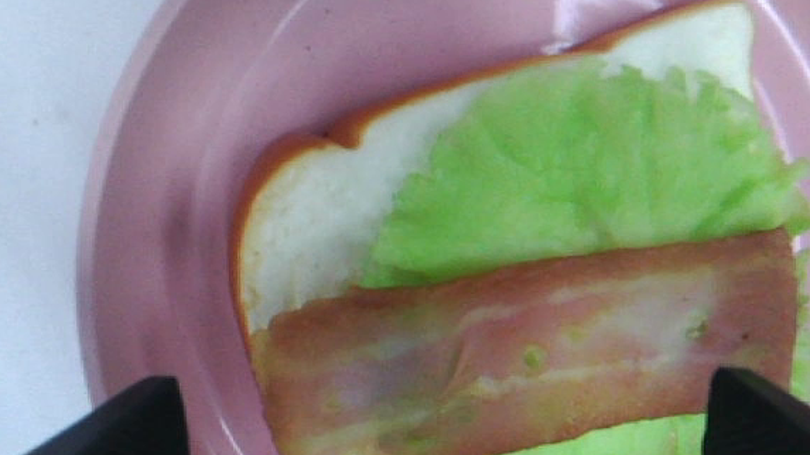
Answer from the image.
From the lens, the bacon strip is about 14.6 centimeters away.
The camera's distance to the sandwich comes out to 15.4 centimeters.
The real width of the bacon strip is roughly 4.0 centimeters.
End to end, the bacon strip spans about 12.5 centimeters.
